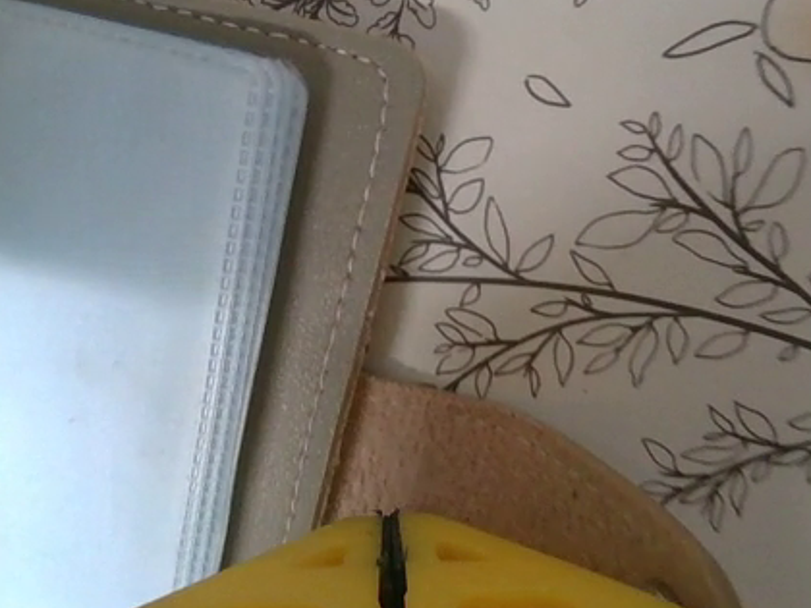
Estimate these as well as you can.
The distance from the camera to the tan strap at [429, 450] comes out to 0.095 m.
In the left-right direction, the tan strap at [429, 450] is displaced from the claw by 0.005 m to the right.
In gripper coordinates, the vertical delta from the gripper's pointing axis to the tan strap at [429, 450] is 0.010 m up.
